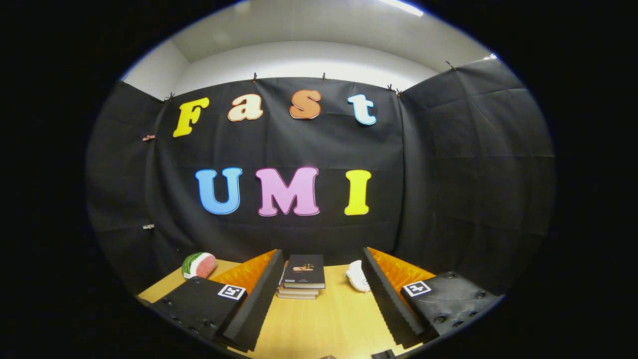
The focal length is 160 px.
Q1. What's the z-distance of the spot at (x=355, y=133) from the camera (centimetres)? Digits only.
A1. 101.0

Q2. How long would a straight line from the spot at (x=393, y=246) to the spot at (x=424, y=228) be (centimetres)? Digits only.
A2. 28.1

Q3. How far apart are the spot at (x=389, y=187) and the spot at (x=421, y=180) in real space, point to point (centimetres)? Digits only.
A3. 25.6

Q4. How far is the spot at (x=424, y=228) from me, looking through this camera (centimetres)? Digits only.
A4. 93.3

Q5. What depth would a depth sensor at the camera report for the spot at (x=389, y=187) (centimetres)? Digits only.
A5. 104.8

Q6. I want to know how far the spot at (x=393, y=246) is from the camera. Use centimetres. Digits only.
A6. 105.7

